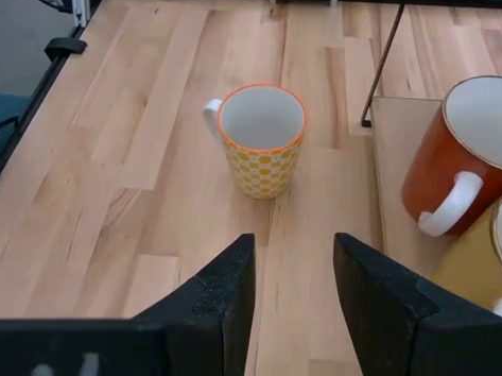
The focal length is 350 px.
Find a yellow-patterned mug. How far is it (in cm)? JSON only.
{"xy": [255, 120], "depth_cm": 36.5}
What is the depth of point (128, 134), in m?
0.450
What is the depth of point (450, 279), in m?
0.257
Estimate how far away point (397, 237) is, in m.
0.327
